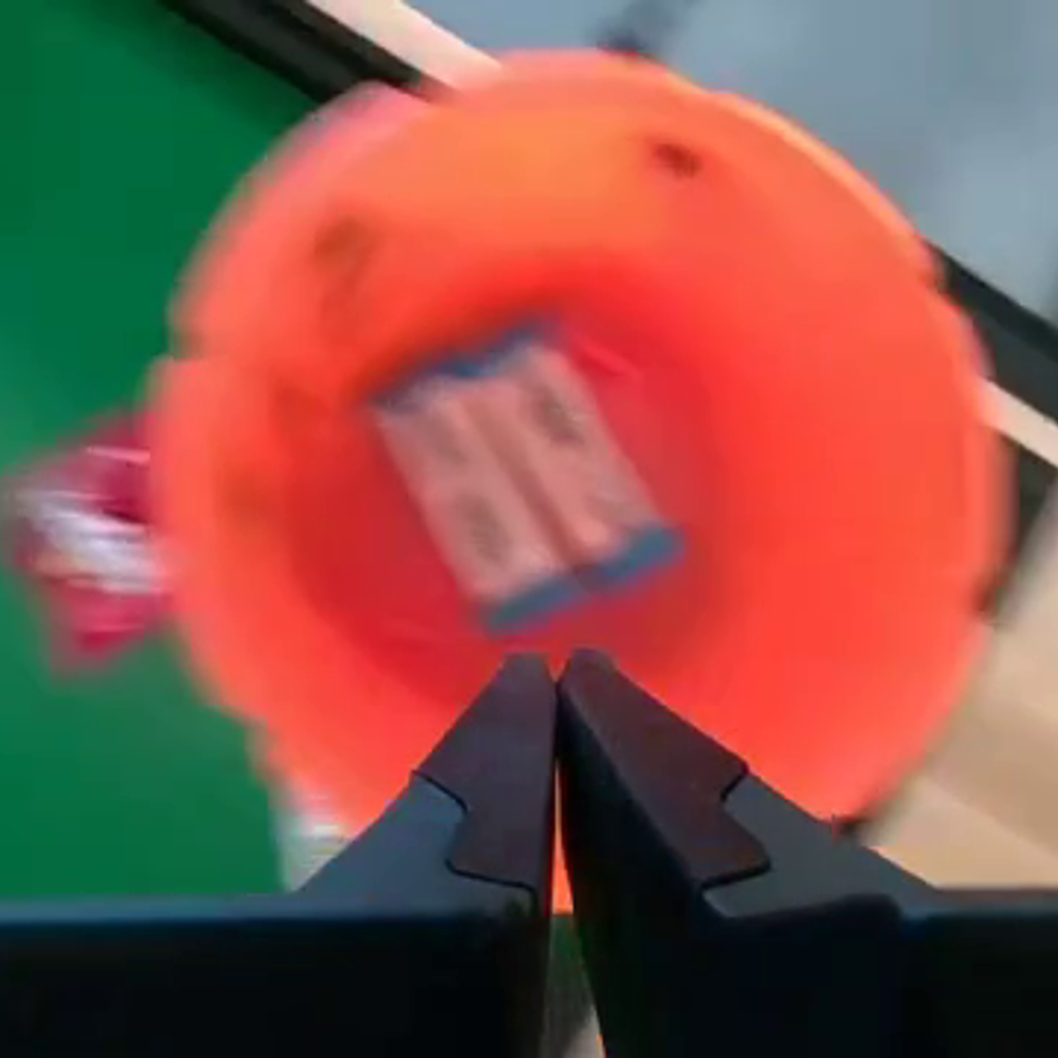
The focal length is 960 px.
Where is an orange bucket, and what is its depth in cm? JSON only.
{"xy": [583, 195], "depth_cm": 24.2}
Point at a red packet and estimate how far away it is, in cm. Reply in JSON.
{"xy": [86, 545], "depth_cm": 28.6}
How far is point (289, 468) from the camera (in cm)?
29.2
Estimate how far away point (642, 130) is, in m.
0.207
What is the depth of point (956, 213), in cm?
124.2
